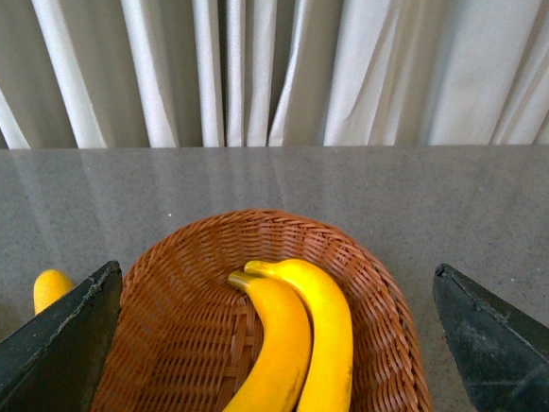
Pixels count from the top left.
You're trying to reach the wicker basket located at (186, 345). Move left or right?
left
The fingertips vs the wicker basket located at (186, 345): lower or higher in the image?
higher
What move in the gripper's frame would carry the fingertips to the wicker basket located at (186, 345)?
6.1 cm left, 21.4 cm down, 14.0 cm forward
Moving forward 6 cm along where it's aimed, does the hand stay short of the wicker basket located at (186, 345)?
yes
